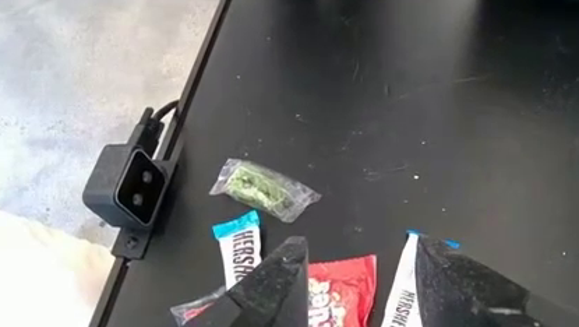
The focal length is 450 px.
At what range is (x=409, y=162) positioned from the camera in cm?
32.4

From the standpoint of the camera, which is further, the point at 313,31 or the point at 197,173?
the point at 313,31

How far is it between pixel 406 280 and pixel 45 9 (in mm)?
1988

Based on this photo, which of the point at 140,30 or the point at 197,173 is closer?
the point at 197,173

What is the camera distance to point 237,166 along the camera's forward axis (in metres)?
0.344

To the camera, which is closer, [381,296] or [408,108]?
[381,296]

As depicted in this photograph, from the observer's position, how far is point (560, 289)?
0.258 m

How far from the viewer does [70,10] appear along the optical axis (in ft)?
5.938

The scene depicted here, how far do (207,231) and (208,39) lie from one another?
195 mm

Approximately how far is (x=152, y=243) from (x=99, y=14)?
5.487 ft

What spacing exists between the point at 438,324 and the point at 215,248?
0.246 metres

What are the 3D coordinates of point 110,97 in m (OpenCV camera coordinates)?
(-0.575, -0.213, 1.516)

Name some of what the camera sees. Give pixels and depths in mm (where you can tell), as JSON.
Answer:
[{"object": "clear greenish wrapper", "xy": [261, 187]}, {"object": "red pack", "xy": [341, 320], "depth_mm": 260}]

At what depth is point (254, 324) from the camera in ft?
0.209

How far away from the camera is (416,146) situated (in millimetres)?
331

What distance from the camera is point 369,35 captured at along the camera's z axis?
15.76 inches

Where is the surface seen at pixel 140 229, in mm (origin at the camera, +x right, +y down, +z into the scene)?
(-105, 47, 326)

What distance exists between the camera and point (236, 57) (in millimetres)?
415
